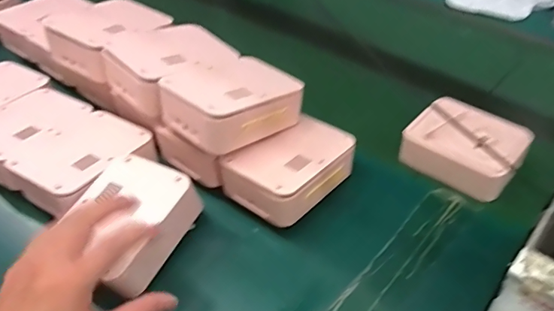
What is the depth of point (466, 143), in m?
0.523
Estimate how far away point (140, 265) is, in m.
0.427
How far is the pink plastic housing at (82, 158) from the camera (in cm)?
51.5
